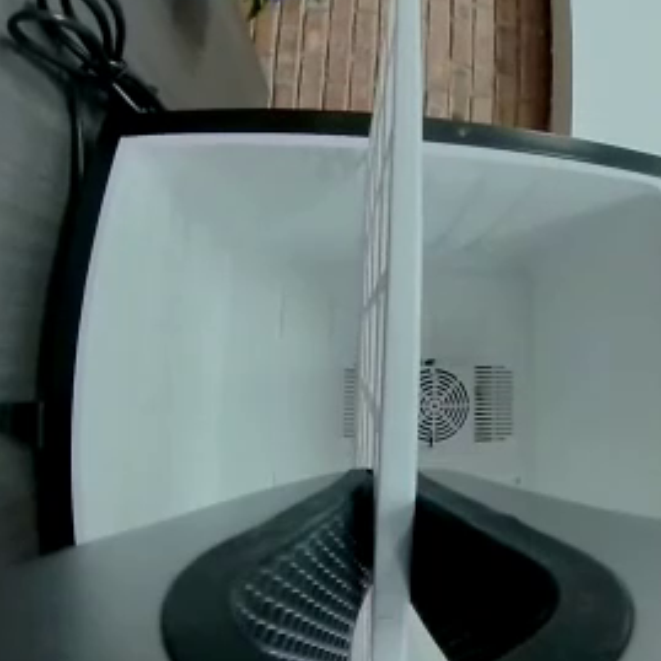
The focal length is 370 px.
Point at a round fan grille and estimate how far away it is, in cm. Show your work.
Position in the image: (441, 396)
Edge pixels: (441, 441), (446, 370)
Apparent span = √((446 - 441)² + (441 - 370)²) = 71 px
Real span ≈ 8.1 cm
Depth = focal length × real span / apparent span = 370 × 8.1 / 71 = 42.2 cm
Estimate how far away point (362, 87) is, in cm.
79.4
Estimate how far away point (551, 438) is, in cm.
36.7
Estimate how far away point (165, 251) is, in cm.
27.2
